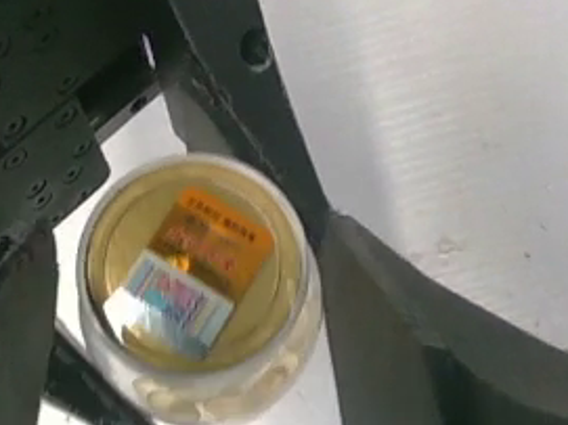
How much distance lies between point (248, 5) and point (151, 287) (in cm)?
6.1

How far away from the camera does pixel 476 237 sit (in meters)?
0.311

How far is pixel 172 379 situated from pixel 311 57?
22.9 cm

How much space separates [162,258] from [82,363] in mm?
43

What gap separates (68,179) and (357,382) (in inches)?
4.06

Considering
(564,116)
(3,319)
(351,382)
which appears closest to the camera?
(3,319)

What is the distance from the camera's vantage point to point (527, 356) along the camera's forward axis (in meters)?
0.088

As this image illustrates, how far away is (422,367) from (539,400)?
2.0cm

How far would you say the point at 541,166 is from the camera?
31.0 centimetres

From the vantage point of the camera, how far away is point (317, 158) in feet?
1.087

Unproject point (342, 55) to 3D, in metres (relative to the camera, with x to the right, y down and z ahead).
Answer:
(0.024, -0.065, 0.338)

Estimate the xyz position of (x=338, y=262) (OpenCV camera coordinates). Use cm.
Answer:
(0.9, 0.8, 13.7)

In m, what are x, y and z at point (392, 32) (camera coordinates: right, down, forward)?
(0.044, -0.074, 0.334)

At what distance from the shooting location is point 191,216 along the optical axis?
141 mm

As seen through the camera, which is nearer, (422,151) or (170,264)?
(170,264)

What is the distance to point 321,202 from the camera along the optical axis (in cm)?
18.4

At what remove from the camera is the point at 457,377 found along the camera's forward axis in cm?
8.1

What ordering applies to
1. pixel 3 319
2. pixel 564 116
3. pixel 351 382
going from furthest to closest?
pixel 564 116
pixel 351 382
pixel 3 319

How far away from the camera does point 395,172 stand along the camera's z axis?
0.323 m

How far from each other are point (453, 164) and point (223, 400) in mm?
200

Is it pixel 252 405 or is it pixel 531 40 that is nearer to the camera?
pixel 252 405

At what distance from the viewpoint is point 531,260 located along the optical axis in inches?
11.99

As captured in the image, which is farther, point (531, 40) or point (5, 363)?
point (531, 40)
